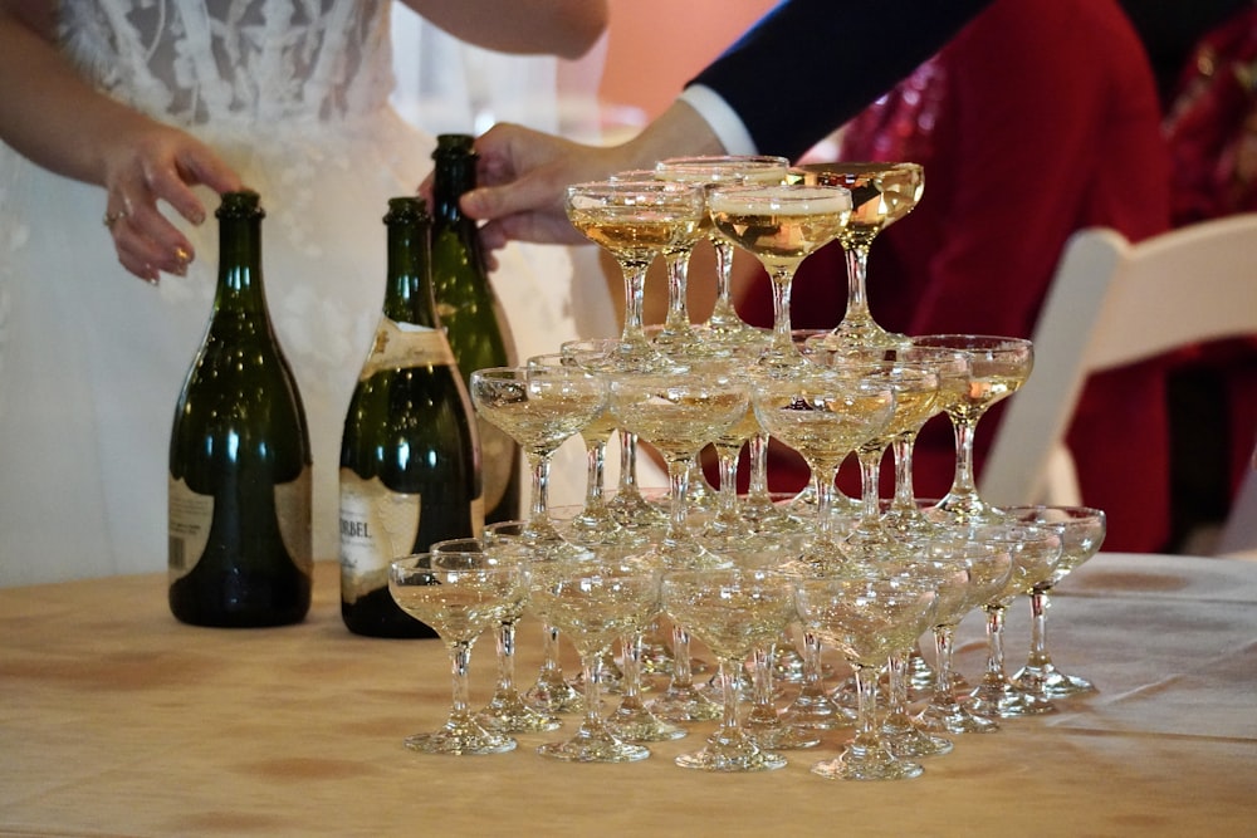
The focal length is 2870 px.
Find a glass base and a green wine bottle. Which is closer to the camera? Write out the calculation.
Glass base: pixel (460, 740), depth: about 164.5 cm
Green wine bottle: pixel (405, 439), depth: about 199.4 cm
Compare the depths: 164.5 < 199.4
Answer: glass base
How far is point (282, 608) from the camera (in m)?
1.998
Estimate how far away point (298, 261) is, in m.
2.485
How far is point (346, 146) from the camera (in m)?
2.537
